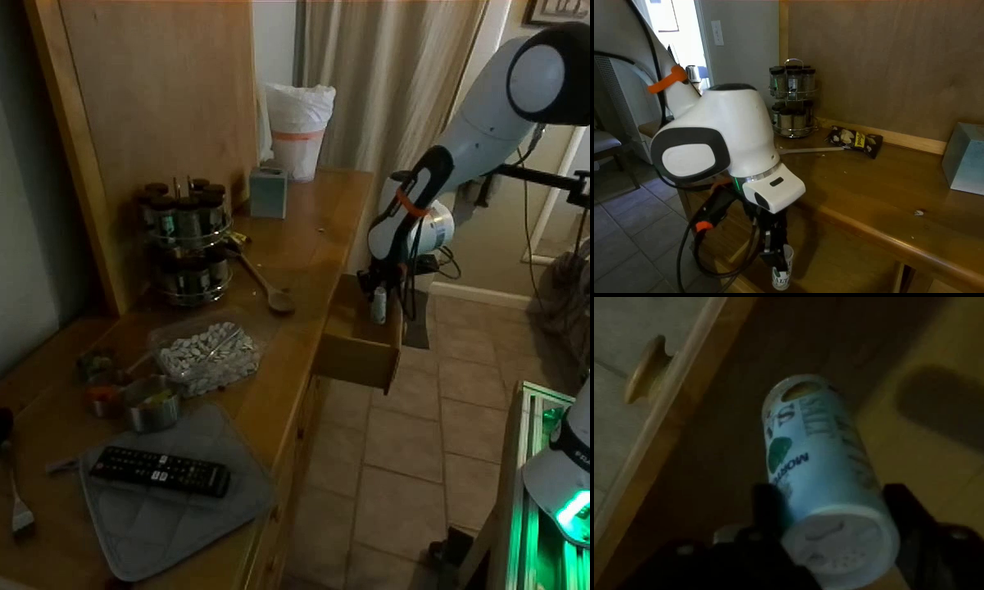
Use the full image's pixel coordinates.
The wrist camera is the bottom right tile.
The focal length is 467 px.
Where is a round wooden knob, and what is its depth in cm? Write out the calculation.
Position in the image: (647, 371)
Edges: (638, 399), (663, 336)
Span in pixels = sqrt((663 - 638)**2 + (399 - 336)**2) = 68 px
Real span ~ 3.9 cm
Distance from the camera = focal length * real span / span in pixels = 467 * 3.9 / 68 = 26.8 cm
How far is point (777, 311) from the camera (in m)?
0.307
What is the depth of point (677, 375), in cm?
20.4
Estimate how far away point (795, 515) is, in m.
0.140
